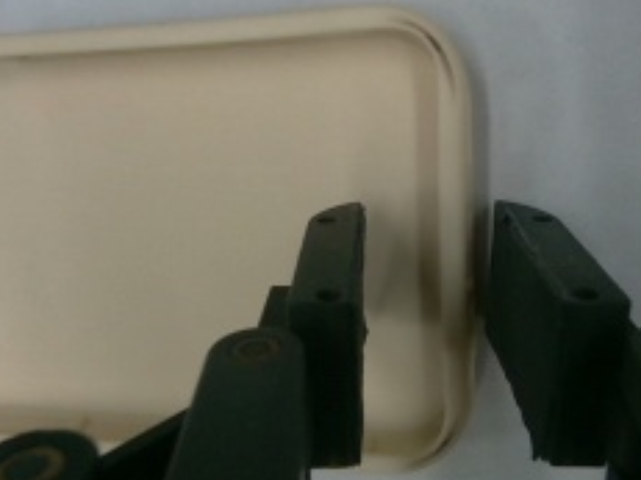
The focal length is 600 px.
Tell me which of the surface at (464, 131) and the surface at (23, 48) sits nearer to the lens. surface at (464, 131)
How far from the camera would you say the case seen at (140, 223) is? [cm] 12.8
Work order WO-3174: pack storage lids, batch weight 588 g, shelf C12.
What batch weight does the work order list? The work order lists a batch weight of 588 g.
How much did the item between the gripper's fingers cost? The photo doesn't show what it cost, so I can't tell.
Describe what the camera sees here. A shallow beige tray-like object with rounded corners and a raised rim lies on a plain light grey surface, running out of view on the left. Two dark gripper fingers reach in from the bottom, one on each side of its right-hand rim.
